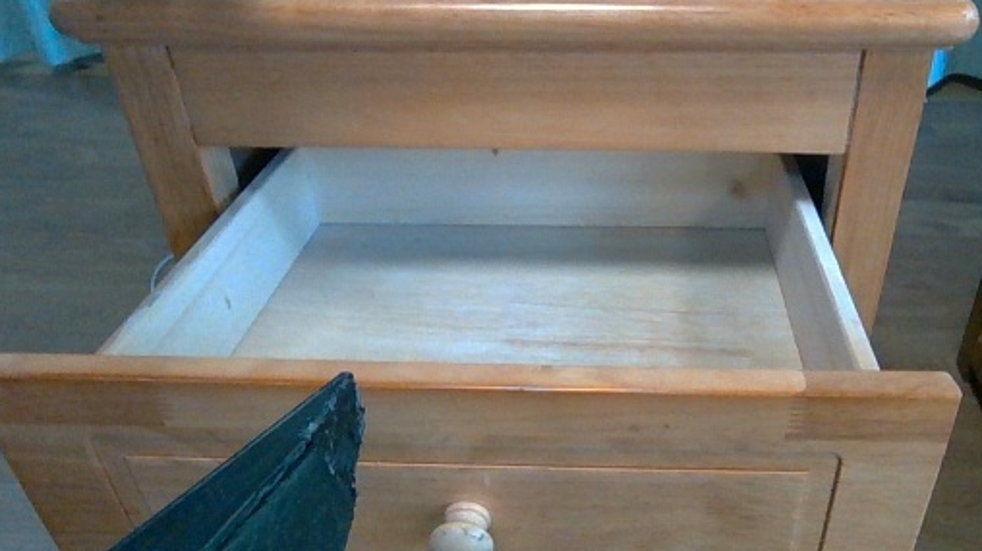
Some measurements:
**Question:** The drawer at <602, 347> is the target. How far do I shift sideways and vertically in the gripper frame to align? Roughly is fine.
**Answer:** Left: 1cm, down: 23cm.

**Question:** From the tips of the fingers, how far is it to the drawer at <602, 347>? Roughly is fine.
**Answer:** Approx. 36cm.

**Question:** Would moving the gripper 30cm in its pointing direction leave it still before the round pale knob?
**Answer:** Nope.

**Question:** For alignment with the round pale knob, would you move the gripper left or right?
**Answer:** Left.

